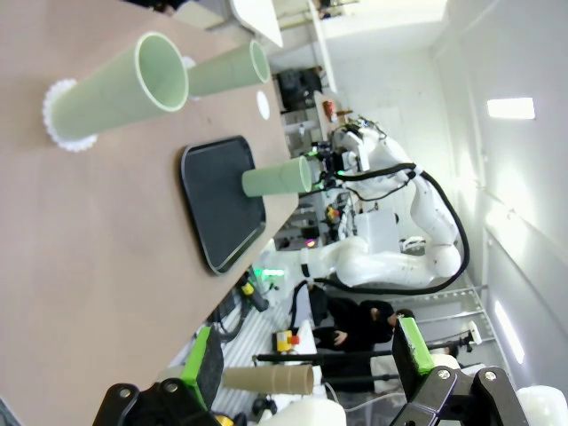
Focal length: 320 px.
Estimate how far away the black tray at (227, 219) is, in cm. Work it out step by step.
Actual size ≈ 26.1 cm
Opposite edges: (211, 143), (237, 258)
Size in the image = √((237 - 211)² + (258 - 143)²) = 118 px
Depth = focal length × actual size / size in the image = 320 × 26.1 / 118 = 70.8 cm
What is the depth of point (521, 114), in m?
2.296
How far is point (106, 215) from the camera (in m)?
0.388
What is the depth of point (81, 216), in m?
0.346
